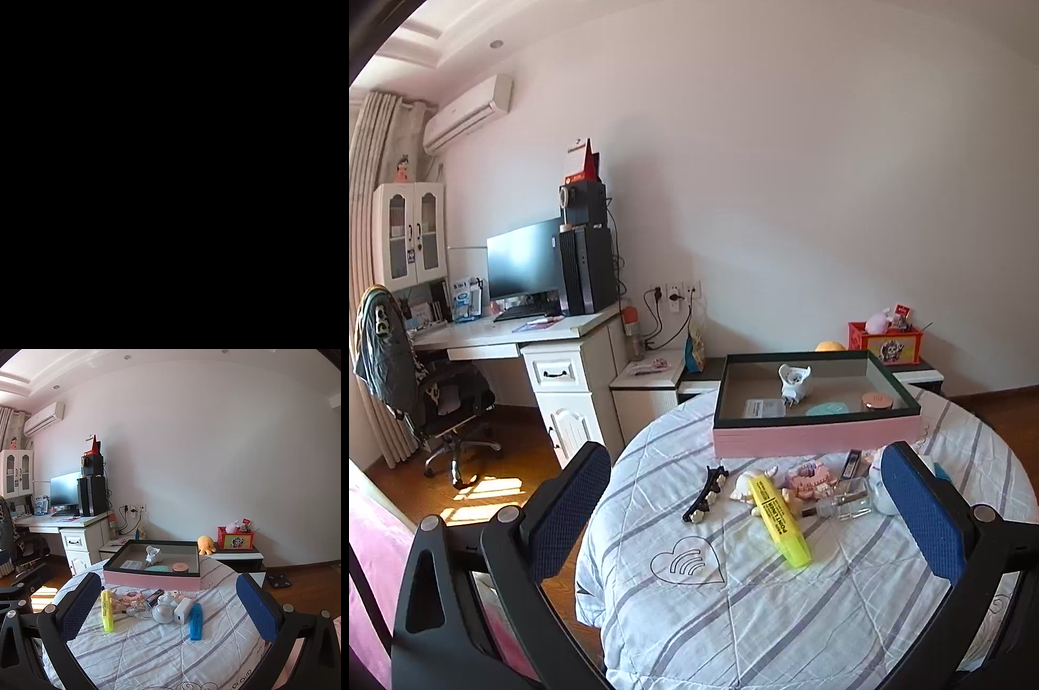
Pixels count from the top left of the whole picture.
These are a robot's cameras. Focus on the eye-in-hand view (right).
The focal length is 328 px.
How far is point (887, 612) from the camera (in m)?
0.18
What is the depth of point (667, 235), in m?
1.46
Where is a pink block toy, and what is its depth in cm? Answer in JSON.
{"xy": [806, 478], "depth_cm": 33.2}
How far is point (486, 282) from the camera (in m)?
1.53
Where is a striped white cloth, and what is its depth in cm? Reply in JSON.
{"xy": [751, 600], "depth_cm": 20.8}
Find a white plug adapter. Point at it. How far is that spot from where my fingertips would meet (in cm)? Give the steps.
Where the fingertips would meet: at (742, 434), depth ≈ 13.1 cm
White plug adapter: at (796, 380), depth ≈ 54.4 cm
Ahead = object depth - fingertip depth = 54.4 - 13.1 = 41.3 cm
Right of the fingertips ≈ 8.9 cm
Down from the fingertips ≈ 1.6 cm
Straight-line distance = sqrt(ahead^2 + right^2 + down^2) = sqrt(41.3^2 + 8.9^2 + 1.6^2) = 42.3 cm
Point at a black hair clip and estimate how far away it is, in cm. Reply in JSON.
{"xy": [705, 494], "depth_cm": 32.9}
